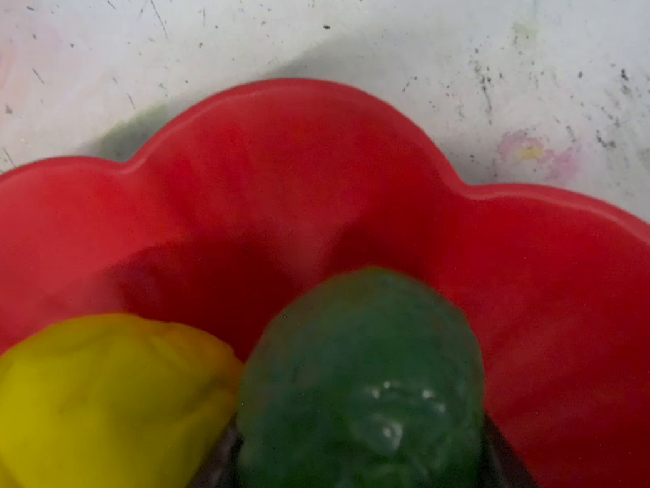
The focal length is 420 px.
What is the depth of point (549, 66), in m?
0.16
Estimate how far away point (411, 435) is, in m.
0.07
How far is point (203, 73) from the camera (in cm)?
17.7
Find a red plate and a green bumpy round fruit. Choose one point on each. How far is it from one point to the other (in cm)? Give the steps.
Red plate: at (290, 184), depth: about 12.0 cm
Green bumpy round fruit: at (361, 393), depth: about 6.7 cm
Offset in the image plane: about 3.6 cm
Depth offset = 12.0 - 6.7 = 5.3 cm
Straight-line distance = sqrt(offset in the image plane^2 + depth offset^2) = sqrt(3.6^2 + 5.3^2) = 6.4 cm
